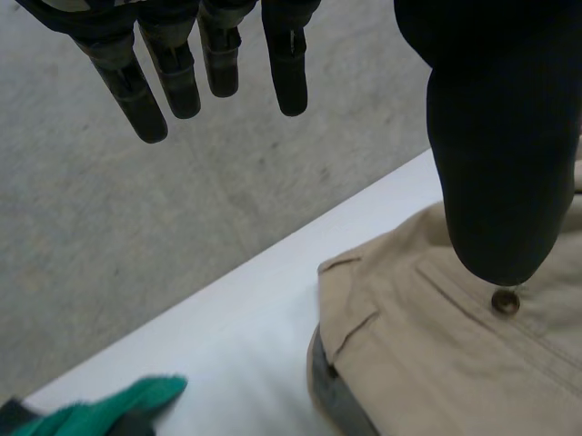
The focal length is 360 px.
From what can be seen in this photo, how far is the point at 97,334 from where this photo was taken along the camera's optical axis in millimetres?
568

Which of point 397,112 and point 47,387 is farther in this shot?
point 397,112

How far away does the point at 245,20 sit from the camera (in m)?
0.625

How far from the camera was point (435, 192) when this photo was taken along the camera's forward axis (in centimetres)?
59.6

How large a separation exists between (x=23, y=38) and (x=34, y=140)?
0.138 metres

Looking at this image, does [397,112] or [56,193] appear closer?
[56,193]

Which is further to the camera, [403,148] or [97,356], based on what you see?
[403,148]

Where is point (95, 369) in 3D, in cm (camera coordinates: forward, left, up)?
(52.7, 29.3, -22.1)

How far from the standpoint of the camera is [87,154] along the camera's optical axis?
0.536 meters

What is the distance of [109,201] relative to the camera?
556mm

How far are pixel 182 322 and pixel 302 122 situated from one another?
42.2 centimetres

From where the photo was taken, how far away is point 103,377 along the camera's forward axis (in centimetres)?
49.4

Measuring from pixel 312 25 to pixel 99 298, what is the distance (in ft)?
2.033

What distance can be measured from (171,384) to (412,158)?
0.693m

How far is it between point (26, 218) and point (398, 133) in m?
0.716

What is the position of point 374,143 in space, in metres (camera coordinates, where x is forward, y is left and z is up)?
(0.777, -0.179, 0.168)

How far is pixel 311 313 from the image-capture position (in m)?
0.416

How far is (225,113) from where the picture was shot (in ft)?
2.053

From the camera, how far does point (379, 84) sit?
2.520 ft

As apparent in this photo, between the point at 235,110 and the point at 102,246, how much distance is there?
0.318 meters

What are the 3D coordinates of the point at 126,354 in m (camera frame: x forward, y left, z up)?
(0.525, 0.244, -0.199)
